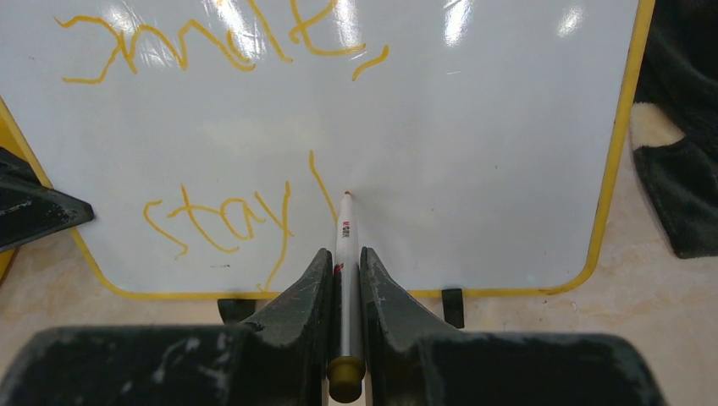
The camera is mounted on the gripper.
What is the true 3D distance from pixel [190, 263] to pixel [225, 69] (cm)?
About 14.3 centimetres
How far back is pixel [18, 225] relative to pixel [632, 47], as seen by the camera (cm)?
About 7.9 centimetres
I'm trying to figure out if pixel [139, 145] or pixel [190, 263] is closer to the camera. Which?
Pixel [139, 145]
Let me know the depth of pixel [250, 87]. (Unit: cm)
About 19.7 centimetres
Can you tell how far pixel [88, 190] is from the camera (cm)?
About 24.2 centimetres
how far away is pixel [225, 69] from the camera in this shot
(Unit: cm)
About 19.4 centimetres
